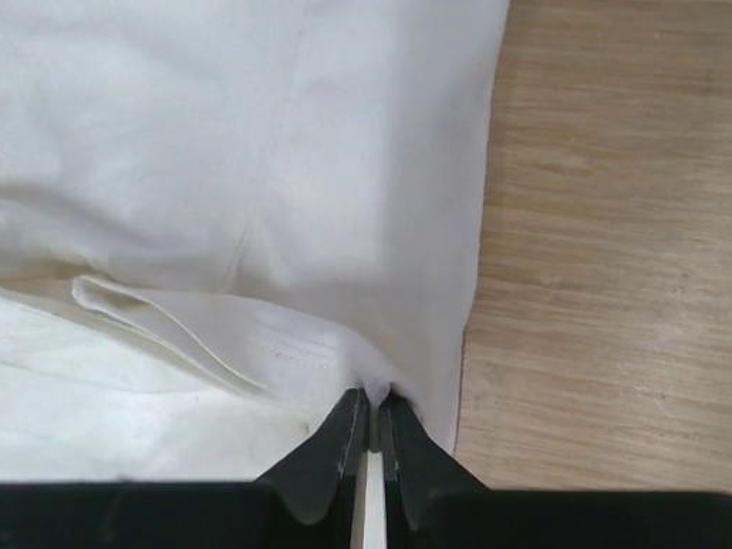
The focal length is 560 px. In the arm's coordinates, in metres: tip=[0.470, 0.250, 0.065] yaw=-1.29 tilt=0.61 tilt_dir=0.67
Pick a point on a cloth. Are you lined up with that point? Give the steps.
Cloth: pixel (205, 199)
Going straight down, the gripper lands at: (401, 358)
Error right in the image ≈ -0.066 m
Error up in the image ≈ 0.048 m
Image right, in the arm's axes = (cos(yaw), sin(yaw)) = (cos(-1.29), sin(-1.29)) = (0.277, -0.961)
Image up, in the arm's axes = (-sin(yaw), cos(yaw)) = (0.961, 0.277)
Move = error right · image right + error up · image up = -0.066 · (0.277, -0.961) + 0.048 · (0.961, 0.277) = (0.028, 0.077) m
Target = tip + move = (0.470, 0.250) + (0.028, 0.077) = (0.498, 0.327) m
Length of the move = √(0.028² + 0.077²) = 0.082 m
Lined up (within 0.02 m)? 0.082 ≥ 0.02, so no
